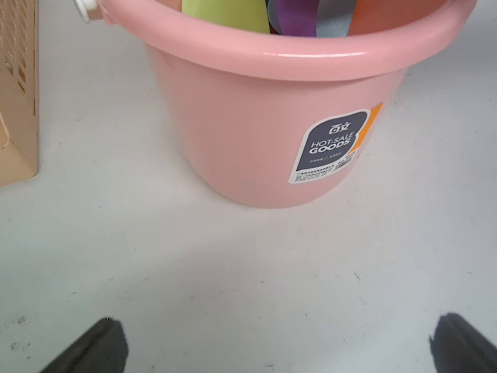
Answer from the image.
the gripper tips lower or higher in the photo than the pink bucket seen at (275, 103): Lower
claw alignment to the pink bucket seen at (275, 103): Left 0 cm and up 3 cm
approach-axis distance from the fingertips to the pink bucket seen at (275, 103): 9 cm
